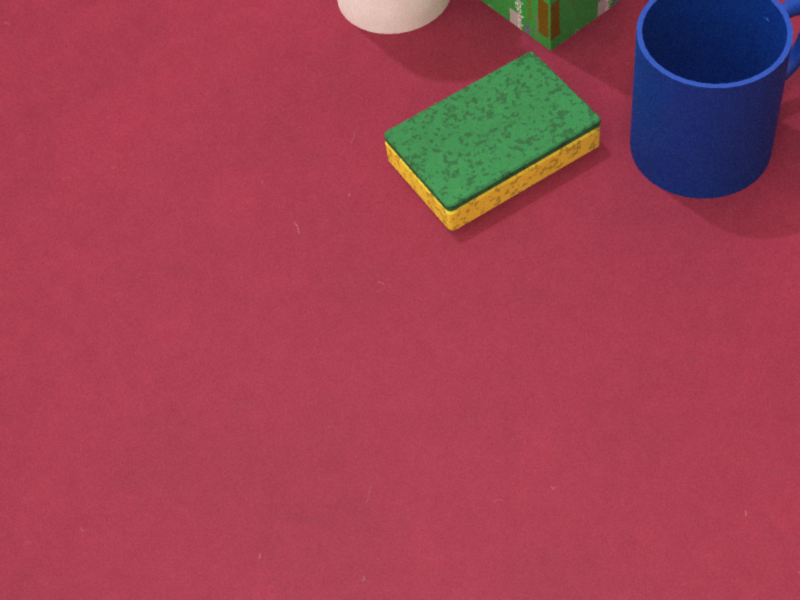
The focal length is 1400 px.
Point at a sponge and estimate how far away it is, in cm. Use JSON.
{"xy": [492, 140], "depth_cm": 81.0}
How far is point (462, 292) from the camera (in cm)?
78.3
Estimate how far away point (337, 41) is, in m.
0.902
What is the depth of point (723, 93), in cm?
72.9
